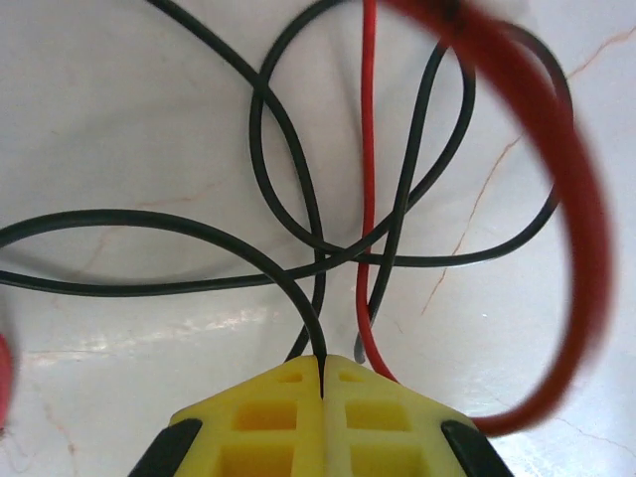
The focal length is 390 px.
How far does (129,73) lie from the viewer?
0.09 metres

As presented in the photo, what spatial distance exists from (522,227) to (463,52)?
0.211 ft

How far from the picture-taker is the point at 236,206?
11.0 centimetres

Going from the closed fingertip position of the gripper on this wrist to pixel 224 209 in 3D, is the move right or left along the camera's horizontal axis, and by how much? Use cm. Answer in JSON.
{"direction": "left", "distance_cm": 2.7}

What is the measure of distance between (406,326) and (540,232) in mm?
59

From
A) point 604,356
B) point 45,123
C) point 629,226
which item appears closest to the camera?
point 45,123

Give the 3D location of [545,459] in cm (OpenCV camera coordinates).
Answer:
(10.9, 10.5, 18.4)

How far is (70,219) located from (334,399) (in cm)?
7.9

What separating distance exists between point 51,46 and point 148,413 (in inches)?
4.18

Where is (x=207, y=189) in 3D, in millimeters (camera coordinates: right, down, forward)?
(-30, -13, 107)

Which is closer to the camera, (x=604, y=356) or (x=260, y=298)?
(x=260, y=298)

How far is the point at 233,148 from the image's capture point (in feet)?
0.34

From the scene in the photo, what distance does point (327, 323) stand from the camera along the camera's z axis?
5.11 inches

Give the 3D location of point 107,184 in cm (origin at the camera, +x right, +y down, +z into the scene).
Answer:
(-5.4, -1.4, 10.0)

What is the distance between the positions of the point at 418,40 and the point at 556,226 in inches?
3.35

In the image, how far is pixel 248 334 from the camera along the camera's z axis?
124 millimetres

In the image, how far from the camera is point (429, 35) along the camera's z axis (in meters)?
0.11

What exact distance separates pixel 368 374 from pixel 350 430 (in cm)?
2.1

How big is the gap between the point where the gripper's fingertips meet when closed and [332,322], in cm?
3.7

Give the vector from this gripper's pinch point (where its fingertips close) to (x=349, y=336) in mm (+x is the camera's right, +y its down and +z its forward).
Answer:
(10, 0, 40)

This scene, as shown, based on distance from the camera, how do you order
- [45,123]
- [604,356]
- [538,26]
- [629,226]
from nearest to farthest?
1. [45,123]
2. [538,26]
3. [629,226]
4. [604,356]

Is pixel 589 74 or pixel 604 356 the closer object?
pixel 589 74

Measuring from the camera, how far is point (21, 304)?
0.341 ft

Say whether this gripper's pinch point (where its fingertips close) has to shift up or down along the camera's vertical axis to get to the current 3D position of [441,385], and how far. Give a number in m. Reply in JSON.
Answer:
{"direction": "down", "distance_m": 0.024}

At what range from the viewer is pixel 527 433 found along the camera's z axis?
0.574 ft

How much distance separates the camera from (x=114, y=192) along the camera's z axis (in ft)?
0.33

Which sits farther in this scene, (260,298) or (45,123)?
(260,298)
